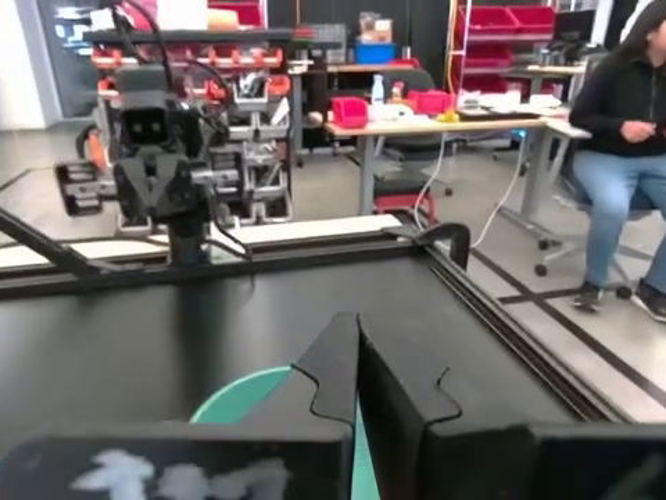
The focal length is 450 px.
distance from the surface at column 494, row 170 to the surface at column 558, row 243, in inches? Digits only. 67
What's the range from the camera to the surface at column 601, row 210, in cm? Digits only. 195
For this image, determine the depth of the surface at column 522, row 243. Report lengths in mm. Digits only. 2827
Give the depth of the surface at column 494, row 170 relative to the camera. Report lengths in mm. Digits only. 4332
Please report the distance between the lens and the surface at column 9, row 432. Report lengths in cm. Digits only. 38
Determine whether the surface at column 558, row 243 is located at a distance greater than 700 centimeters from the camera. nope
